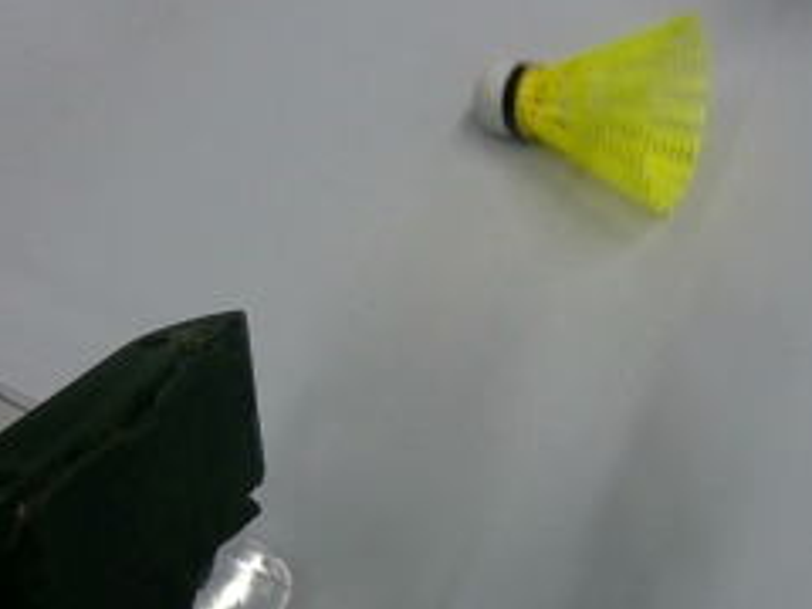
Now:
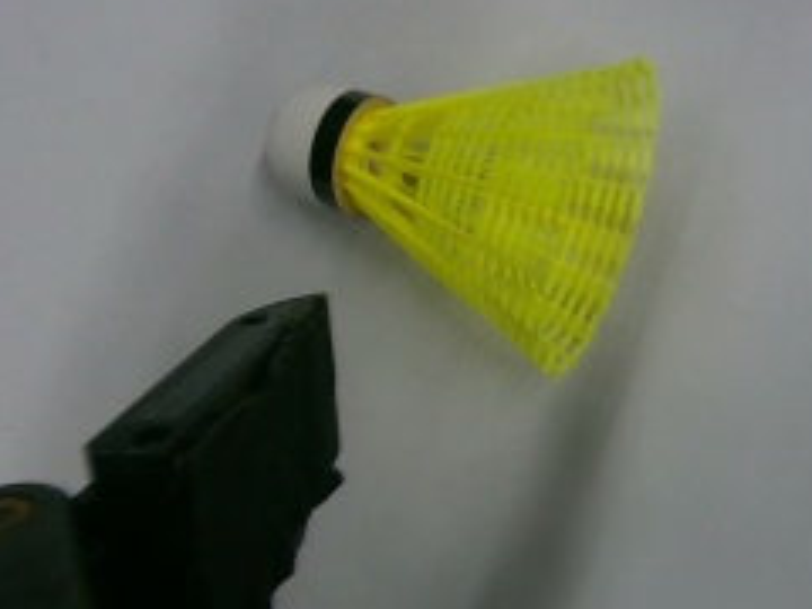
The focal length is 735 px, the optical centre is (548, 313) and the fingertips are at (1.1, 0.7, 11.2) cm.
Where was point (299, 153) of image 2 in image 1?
[493, 97]
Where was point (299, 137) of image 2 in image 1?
[494, 92]
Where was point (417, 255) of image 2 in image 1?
[572, 150]
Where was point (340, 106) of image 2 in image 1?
[516, 70]
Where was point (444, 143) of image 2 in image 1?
[580, 87]
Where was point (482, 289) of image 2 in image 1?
[612, 166]
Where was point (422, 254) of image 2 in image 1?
[575, 149]
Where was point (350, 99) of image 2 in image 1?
[520, 66]
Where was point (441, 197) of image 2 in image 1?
[580, 115]
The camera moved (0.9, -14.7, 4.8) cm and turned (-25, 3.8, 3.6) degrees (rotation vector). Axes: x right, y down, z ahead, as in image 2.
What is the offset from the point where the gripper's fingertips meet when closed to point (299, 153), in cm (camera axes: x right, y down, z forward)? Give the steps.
Match in image 1: (493, 97)
Lens distortion: small
Corrected for the turn = (493, 97) rotated by (25, -3.8, -3.6) degrees = (391, -331)
Parallax in y = -331 - 153 = -484 px
Pixels from centre = -331 - 313 = -644 px
Depth = (focal length × move down - pixels from centre × move ahead) / parallax = (735 × (-14.7) - (-644) × 4.8) / (-484) = (-10804.5 - (-3091.2)) / (-484) = -7713.3 / (-484) = 15.9 cm
Right of the camera = (x - centre x) × depth / focal length = (299 - 548) × 15.9 / 735 = -5.4 cm
Down from the camera = (y - centre y) × depth / focal length = (153 - 313) × 15.9 / 735 = -3.5 cm
From the fingertips = (right, down, depth) - fingertips = (-5.4, -3.5, 15.9) - (1.1, 0.7, 11.2) = (-6.5, -4.2, 4.7) cm
Between the fingers? no
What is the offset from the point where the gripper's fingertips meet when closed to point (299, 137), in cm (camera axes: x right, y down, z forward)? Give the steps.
Match in image 1: (494, 92)
Lens distortion: small
Corrected for the turn = (494, 92) rotated by (25, -3.8, -3.6) degrees = (391, -340)
Parallax in y = -340 - 137 = -477 px
Pixels from centre = -340 - 313 = -653 px
Depth = (focal length × move down - pixels from centre × move ahead) / parallax = (735 × (-14.7) - (-653) × 4.8) / (-477) = (-10804.5 - (-3134.4)) / (-477) = -7670.1 / (-477) = 16.1 cm
Right of the camera = (x - centre x) × depth / focal length = (299 - 548) × 16.1 / 735 = -5.5 cm
Down from the camera = (y - centre y) × depth / focal length = (137 - 313) × 16.1 / 735 = -3.9 cm
From the fingertips = (right, down, depth) - fingertips = (-5.5, -3.9, 16.1) - (1.1, 0.7, 11.2) = (-6.6, -4.6, 4.9) cm
Between the fingers? no
